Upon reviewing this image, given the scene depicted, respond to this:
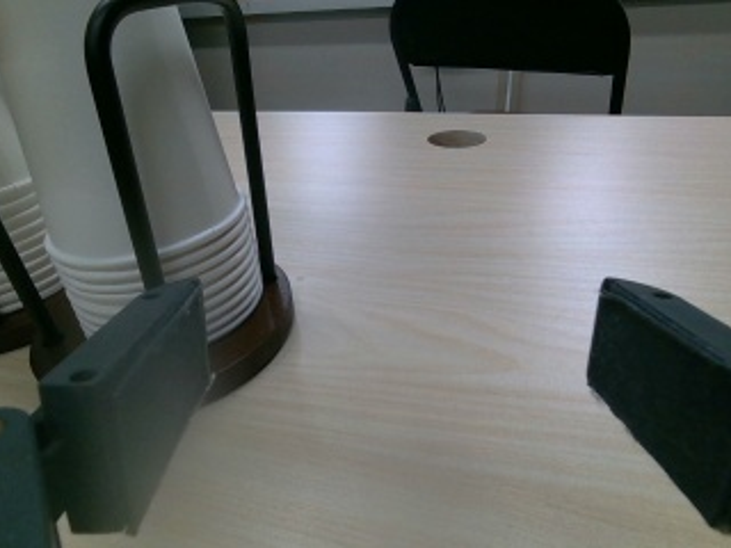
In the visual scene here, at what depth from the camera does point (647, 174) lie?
0.34 meters

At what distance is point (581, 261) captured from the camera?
248 mm

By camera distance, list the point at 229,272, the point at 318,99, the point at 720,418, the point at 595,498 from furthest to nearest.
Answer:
the point at 318,99 > the point at 229,272 > the point at 595,498 > the point at 720,418

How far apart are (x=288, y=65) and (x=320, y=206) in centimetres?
138.1

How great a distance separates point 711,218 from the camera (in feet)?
0.92

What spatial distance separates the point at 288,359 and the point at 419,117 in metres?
0.35

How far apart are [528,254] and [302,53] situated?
4.757 ft

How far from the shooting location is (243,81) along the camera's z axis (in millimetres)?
186

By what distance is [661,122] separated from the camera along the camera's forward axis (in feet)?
1.42

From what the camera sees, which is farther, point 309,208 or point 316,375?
point 309,208

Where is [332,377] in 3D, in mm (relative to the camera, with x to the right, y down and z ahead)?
(-13, 40, 189)

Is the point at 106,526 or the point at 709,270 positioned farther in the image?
the point at 709,270

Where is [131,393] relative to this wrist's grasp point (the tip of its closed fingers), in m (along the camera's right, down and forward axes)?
(-0.039, 0.010, -0.044)

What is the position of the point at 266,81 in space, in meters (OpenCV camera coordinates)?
(-0.322, -0.624, 1.594)

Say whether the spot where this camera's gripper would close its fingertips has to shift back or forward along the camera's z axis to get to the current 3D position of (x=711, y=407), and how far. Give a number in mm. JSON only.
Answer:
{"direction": "back", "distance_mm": 43}

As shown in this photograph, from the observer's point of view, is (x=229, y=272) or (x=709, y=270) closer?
(x=229, y=272)

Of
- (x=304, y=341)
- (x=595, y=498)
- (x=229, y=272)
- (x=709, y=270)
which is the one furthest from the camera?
(x=709, y=270)

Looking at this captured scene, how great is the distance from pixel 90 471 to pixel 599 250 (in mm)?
251

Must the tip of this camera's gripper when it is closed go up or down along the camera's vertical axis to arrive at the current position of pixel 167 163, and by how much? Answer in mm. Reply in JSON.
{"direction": "up", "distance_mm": 42}

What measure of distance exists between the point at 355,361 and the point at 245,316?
4.8 cm

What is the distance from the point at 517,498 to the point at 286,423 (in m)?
0.08

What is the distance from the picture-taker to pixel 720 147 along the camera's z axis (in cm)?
37.3

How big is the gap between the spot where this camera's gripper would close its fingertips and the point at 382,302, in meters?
0.12

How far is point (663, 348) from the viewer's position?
0.256 ft

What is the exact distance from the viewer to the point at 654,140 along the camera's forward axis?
0.40 meters

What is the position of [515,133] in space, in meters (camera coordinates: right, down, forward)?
(0.128, -0.121, 0.428)

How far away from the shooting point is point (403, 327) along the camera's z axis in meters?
0.21
